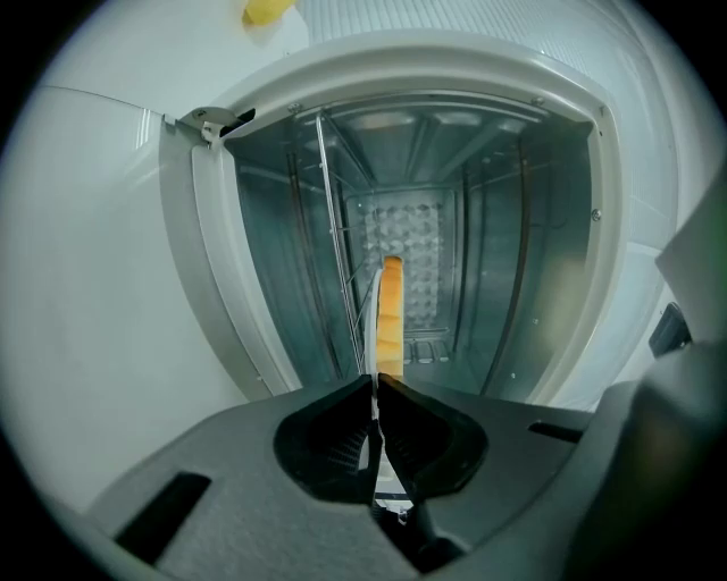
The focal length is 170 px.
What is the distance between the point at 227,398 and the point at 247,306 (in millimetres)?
73

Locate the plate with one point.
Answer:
[372, 336]

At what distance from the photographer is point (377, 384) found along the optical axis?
9.6 cm

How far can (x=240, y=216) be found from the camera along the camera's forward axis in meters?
0.08

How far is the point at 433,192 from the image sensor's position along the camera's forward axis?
0.809 ft

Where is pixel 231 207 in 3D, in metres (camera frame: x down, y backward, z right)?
(-0.047, -0.074, -0.077)

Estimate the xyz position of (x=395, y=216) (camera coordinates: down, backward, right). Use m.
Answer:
(-0.126, -0.274, 0.044)

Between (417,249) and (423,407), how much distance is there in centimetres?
27.6

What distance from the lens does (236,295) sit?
8.9 cm

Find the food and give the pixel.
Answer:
(391, 312)

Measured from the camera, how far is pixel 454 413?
0.05 metres

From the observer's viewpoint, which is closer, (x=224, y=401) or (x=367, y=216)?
(x=224, y=401)

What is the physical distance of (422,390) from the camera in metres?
0.08

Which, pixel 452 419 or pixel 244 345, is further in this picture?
pixel 244 345

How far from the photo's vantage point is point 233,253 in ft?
0.27

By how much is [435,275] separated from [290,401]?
1.004 feet

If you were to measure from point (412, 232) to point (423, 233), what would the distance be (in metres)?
0.02

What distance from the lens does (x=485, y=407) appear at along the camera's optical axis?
5.1 centimetres

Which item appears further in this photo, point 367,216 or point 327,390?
point 367,216
